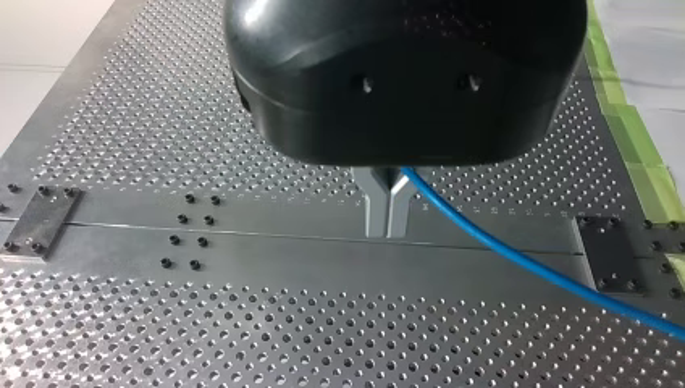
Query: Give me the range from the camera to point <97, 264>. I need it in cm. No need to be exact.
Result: 52 cm
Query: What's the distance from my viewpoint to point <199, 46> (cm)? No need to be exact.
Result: 78 cm
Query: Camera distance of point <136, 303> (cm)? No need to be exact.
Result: 49 cm
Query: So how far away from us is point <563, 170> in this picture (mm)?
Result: 616 mm
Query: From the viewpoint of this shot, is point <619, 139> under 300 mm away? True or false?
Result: false
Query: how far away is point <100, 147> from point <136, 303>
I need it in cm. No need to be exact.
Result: 25 cm
